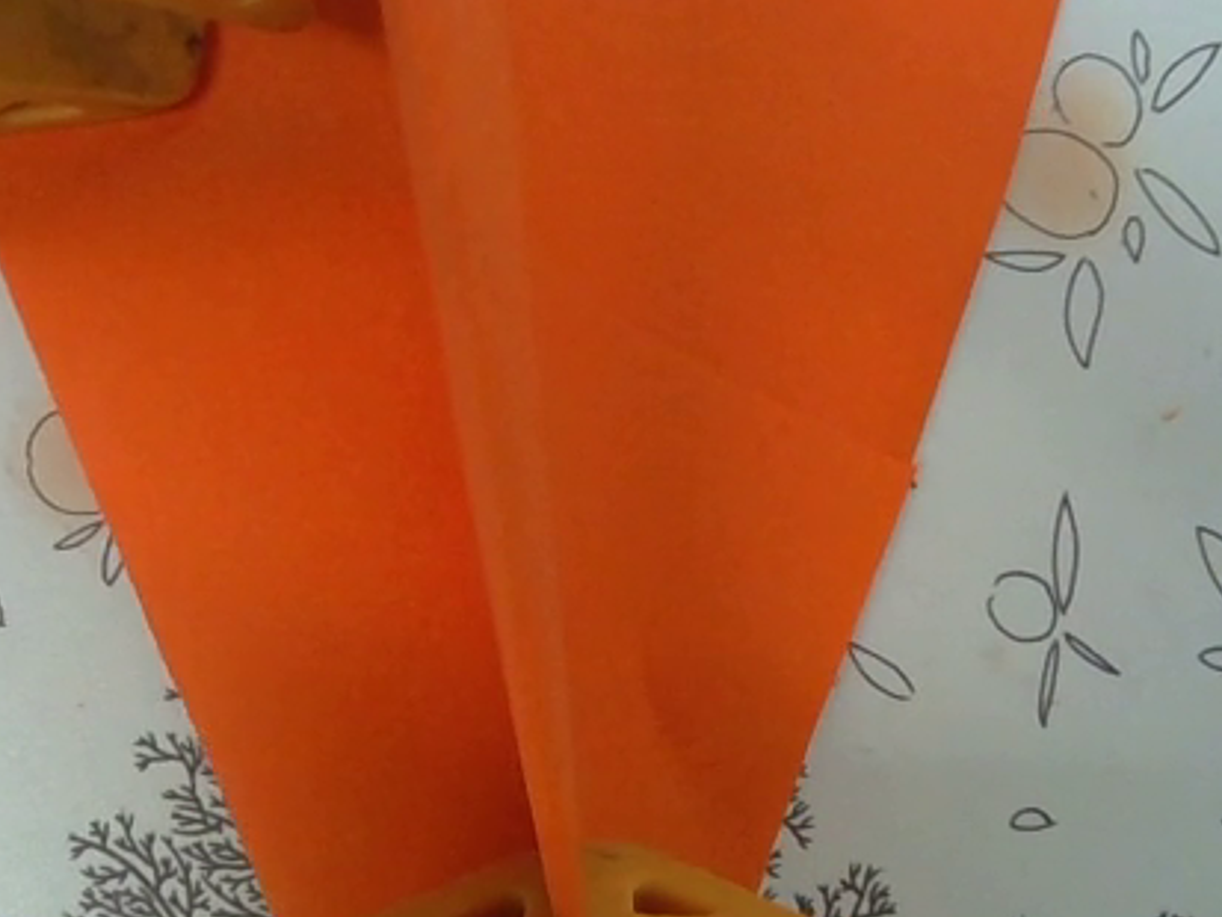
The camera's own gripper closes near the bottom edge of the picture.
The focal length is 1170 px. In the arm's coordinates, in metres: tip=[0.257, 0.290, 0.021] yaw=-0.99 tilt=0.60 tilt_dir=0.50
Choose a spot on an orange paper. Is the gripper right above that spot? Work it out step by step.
Orange paper: pixel (492, 368)
Spot straight below the gripper: (572, 887)
Gap right in the image ≈ -0.007 m
Gap up in the image ≈ 0.045 m
Image right, in the arm's axes = (cos(yaw), sin(yaw)) = (cos(-0.99), sin(-0.99)) = (0.549, -0.836)
Image up, in the arm's axes = (-sin(yaw), cos(yaw)) = (0.836, 0.549)
Move = gap right × image right + gap up × image up = -0.007 × (0.549, -0.836) + 0.045 × (0.836, 0.549) = (0.034, 0.031) m
Goal = tip + move = (0.257, 0.290) + (0.034, 0.031) = (0.291, 0.321) m
Distance to move = √(0.034² + 0.031²) = 0.046 m
Lined up (within 0.02 m)? 0.046 ≥ 0.02, so no
